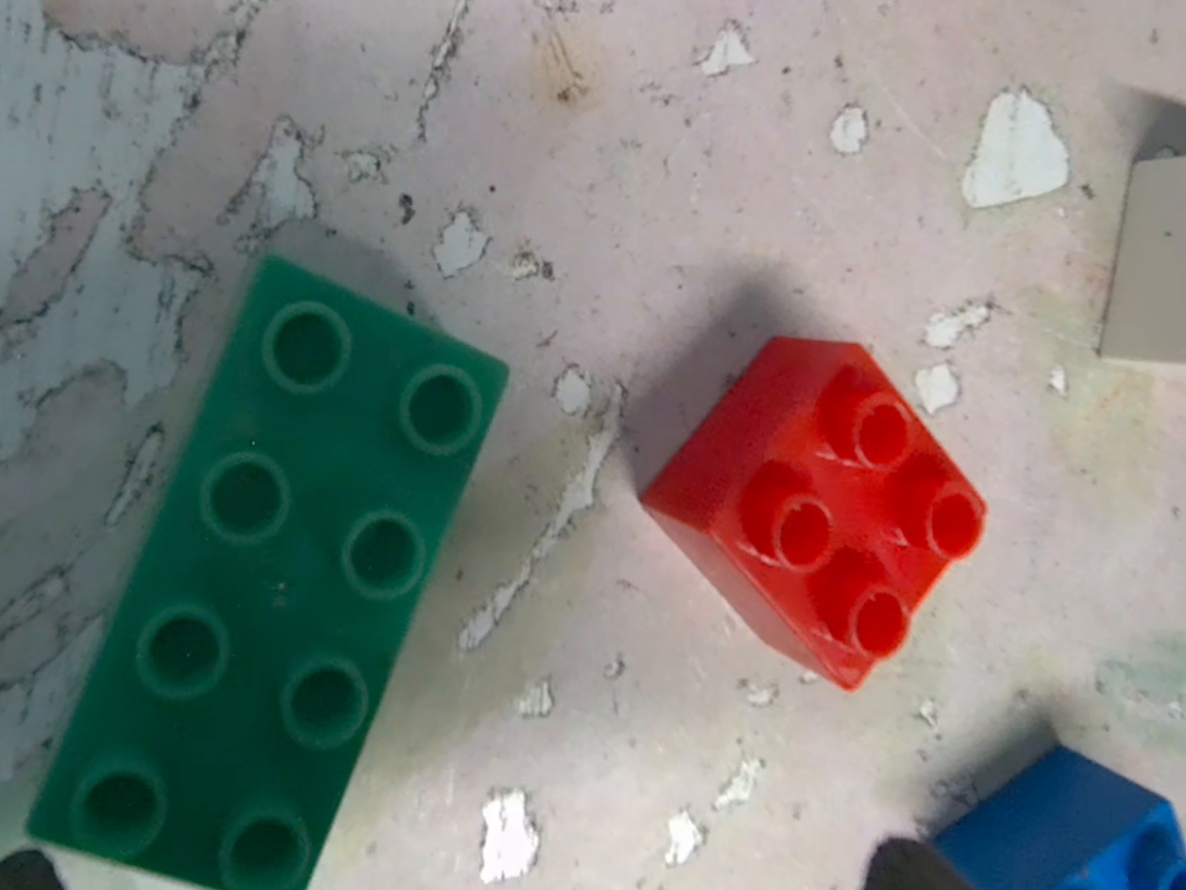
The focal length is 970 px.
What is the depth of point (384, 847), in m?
0.131
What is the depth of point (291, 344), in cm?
10.5
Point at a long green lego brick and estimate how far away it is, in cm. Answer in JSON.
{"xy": [237, 687], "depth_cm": 10.6}
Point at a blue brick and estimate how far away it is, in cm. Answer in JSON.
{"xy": [1065, 848], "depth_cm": 14.5}
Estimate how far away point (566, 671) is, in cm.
13.7
